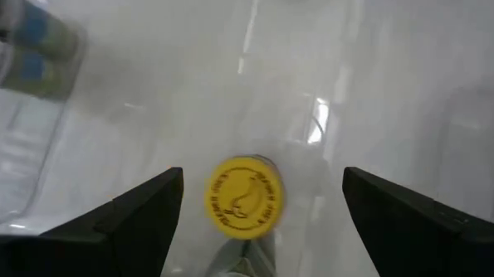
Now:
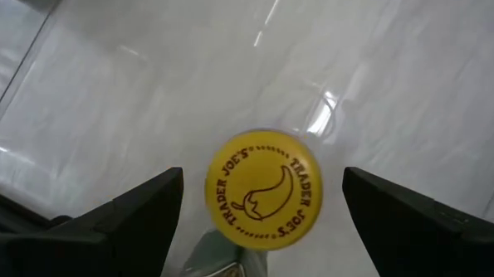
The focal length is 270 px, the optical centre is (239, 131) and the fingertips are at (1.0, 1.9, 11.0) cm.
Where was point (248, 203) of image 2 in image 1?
[235, 208]
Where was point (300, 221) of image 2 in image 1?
[271, 211]
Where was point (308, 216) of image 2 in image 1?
[275, 207]
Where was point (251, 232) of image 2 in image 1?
[240, 227]
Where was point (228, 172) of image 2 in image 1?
[217, 190]
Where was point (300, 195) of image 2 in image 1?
[266, 194]
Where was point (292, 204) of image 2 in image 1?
[263, 201]
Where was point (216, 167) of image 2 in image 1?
[208, 188]
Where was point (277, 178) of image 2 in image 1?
[249, 186]
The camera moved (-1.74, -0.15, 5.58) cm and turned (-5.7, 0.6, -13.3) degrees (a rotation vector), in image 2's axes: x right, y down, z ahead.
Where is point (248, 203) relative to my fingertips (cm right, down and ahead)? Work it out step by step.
Match in image 1: (235, 208)
Lens distortion: small
Without the rotation = (235, 208) rotated by (5.7, -0.6, 13.3) degrees = (218, 177)
Shift in x = 218 - 248 = -30 px
Pixels from centre = 218 - 239 = -21 px
Depth = (focal length · move right - pixels from centre · move ahead) / shift = (270 · (-1.74) - (-21) · 5.58) / (-30) = (-469.8 - (-117.18)) / (-30) = -352.62 / (-30) = 11.8 cm
Right of the camera = (x - centre x) · depth / focal length = (248 - 239) · 11.8 / 270 = 0.4 cm
Down from the camera = (y - centre y) · depth / focal length = (203 - 131) · 11.8 / 270 = 3.1 cm
From the fingertips = (right, down, depth) - fingertips = (0.4, 3.1, 11.8) - (1.0, 1.9, 11.0) = (-0.6, 1.2, 0.8) cm
Between the fingers? maybe
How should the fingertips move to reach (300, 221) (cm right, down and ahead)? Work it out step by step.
Match in image 1: (271, 211)
Lens distortion: small
Without the rotation = (271, 211) rotated by (5.7, -0.6, 13.3) degrees = (252, 187)
Shift in x = 252 - 300 = -48 px
Pixels from centre = 252 - 239 = 13 px
Depth = (focal length · move right - pixels from centre · move ahead) / shift = (270 · (-1.74) - 13 · 5.58) / (-48) = (-469.8 - 72.54) / (-48) = -542.34 / (-48) = 11.3 cm
Right of the camera = (x - centre x) · depth / focal length = (300 - 239) · 11.3 / 270 = 2.6 cm
Down from the camera = (y - centre y) · depth / focal length = (221 - 131) · 11.3 / 270 = 3.8 cm
From the fingertips = (right, down, depth) - fingertips = (2.6, 3.8, 11.3) - (1.0, 1.9, 11.0) = (1.6, 1.9, 0.3) cm
Between the fingers? no
